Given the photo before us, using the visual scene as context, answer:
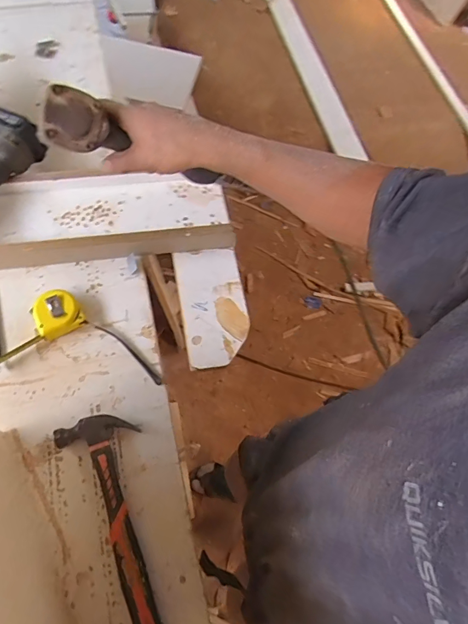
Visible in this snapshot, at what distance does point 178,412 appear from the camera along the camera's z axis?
1.291 m

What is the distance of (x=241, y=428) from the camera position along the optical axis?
1.320 m

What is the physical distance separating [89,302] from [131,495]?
28.4cm

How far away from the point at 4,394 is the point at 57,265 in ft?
0.709

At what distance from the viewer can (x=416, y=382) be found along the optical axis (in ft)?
0.855

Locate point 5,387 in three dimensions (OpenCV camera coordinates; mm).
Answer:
(-319, 106, 518)

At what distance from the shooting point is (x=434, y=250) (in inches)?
12.36

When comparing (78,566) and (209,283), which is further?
(209,283)

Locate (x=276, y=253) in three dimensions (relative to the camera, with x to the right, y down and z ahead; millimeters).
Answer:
(163, -230, 1637)

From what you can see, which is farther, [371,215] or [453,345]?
[371,215]

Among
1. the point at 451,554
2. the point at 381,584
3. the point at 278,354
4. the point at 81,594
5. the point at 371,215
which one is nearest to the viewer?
the point at 451,554

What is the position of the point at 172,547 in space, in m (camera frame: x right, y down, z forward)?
(-0.078, 0.292, 0.475)

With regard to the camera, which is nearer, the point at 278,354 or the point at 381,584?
the point at 381,584

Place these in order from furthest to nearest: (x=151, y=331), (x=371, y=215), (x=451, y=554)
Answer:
(x=151, y=331)
(x=371, y=215)
(x=451, y=554)

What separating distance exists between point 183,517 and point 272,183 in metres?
0.416

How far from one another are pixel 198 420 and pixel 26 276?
0.845 metres

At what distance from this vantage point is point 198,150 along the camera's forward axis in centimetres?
38.4

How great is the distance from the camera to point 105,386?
21.37 inches

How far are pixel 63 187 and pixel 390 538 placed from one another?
65.6cm

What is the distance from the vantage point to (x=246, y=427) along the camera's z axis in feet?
4.335

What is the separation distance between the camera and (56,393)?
1.730 ft

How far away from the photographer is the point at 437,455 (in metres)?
0.217

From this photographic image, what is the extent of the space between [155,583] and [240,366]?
3.189 ft
